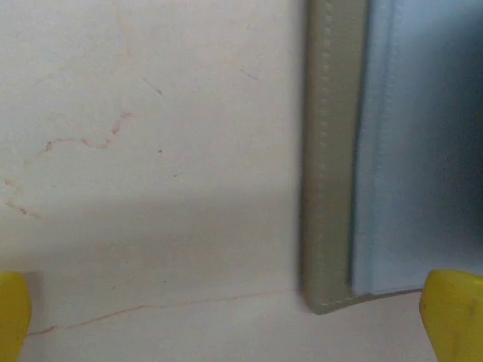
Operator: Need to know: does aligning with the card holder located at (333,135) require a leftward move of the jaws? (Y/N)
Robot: N
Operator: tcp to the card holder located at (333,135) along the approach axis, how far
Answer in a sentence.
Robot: The axial distance from the jaws to the card holder located at (333,135) is 1.2 inches.
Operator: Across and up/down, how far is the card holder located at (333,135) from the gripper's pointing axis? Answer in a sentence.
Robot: The alignment correction needed for the card holder located at (333,135) in the gripper frame is 1.2 inches to the right and 1.1 inches up.
